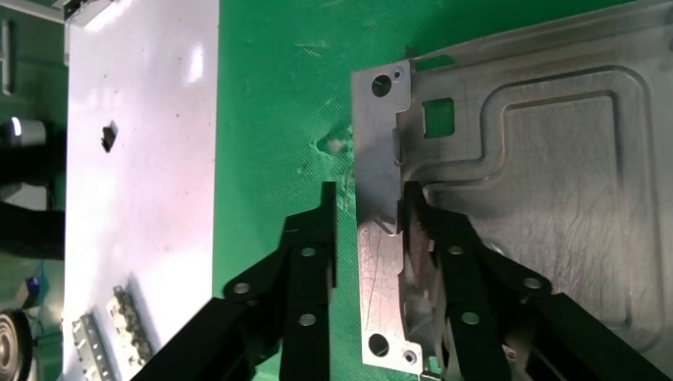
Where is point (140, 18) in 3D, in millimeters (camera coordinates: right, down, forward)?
(-222, -195, 482)

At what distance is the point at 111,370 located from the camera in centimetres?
52.2

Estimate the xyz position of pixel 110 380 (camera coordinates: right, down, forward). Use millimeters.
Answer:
(-272, 229, 515)

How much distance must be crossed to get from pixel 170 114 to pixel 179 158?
0.05 metres

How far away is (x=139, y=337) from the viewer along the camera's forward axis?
47.7cm

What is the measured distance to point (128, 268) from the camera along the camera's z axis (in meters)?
0.50

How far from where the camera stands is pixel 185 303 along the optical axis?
42.2cm

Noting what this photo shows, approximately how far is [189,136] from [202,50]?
83 millimetres

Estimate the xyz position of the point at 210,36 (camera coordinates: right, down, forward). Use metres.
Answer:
(-0.118, -0.144, 0.399)

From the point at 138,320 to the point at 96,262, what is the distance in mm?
124

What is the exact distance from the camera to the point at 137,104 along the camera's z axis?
0.49 metres

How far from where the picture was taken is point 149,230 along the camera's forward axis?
18.44 inches

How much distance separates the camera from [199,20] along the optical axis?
410mm

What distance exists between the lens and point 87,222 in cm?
57.0

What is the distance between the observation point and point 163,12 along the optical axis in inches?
17.82
